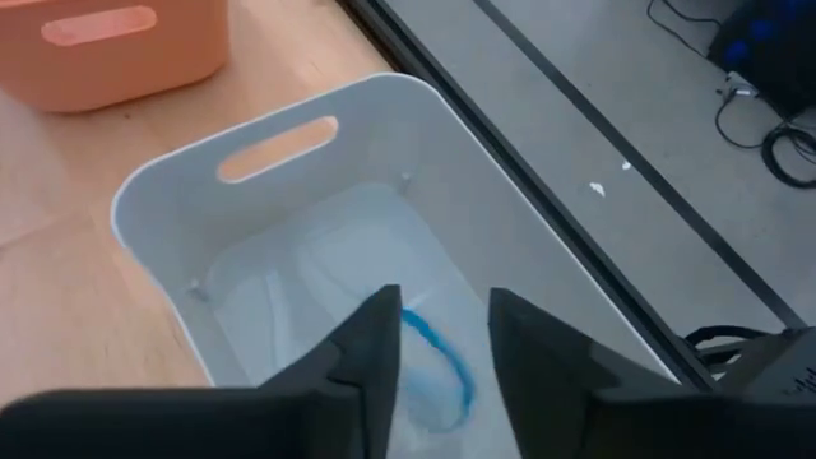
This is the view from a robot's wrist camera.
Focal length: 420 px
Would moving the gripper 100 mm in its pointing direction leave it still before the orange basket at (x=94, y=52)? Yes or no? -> Yes
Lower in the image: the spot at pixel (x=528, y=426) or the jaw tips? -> The spot at pixel (x=528, y=426)
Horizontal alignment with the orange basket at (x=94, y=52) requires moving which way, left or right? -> left
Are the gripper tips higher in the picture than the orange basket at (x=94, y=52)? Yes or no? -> No
